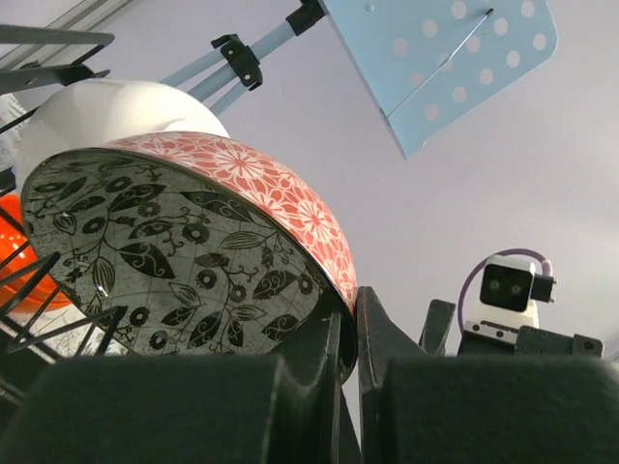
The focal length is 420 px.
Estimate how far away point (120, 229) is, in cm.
16.1
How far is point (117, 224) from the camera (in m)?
0.159
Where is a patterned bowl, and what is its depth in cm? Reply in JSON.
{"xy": [194, 236], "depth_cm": 17.8}
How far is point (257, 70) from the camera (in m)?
0.491
